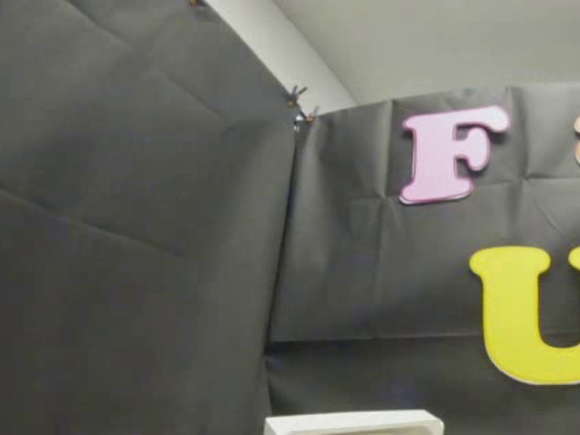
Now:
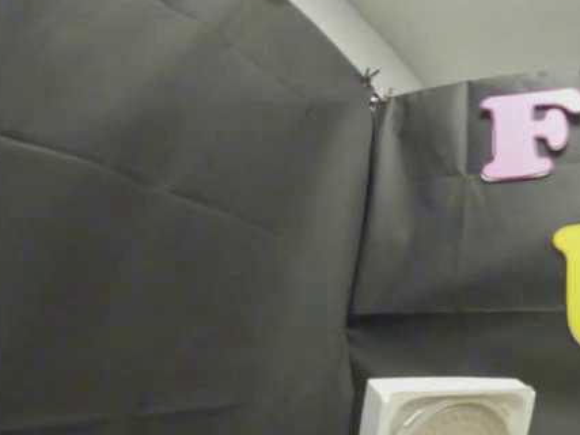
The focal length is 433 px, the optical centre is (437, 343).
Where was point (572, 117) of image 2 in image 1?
[494, 136]
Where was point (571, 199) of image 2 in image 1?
[489, 220]
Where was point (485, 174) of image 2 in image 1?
[404, 196]
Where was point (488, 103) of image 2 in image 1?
[411, 123]
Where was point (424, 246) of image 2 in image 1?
[340, 270]
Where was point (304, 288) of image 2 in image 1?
[220, 316]
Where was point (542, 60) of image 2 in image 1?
[473, 75]
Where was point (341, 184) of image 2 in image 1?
[259, 207]
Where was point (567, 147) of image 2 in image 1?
[487, 167]
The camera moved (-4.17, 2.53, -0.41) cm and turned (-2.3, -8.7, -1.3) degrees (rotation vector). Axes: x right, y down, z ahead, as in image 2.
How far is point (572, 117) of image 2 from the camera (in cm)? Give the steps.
In image 1: (494, 136)
Lens distortion: too large to triangulate
Estimated depth ≈ 97.9 cm
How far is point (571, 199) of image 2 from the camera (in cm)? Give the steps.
In image 1: (489, 220)
Lens distortion: too large to triangulate
Estimated depth ≈ 94.0 cm
